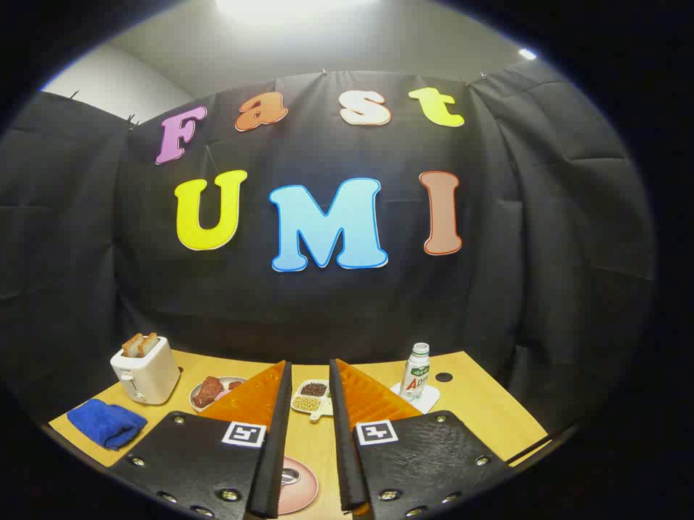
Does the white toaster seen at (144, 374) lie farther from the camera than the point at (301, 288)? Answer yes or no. no
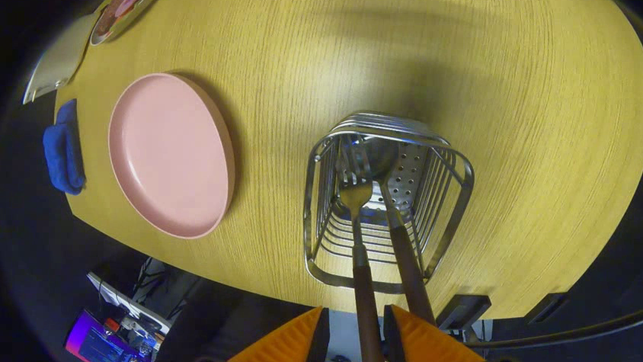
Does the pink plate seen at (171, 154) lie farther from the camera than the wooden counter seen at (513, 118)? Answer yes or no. yes
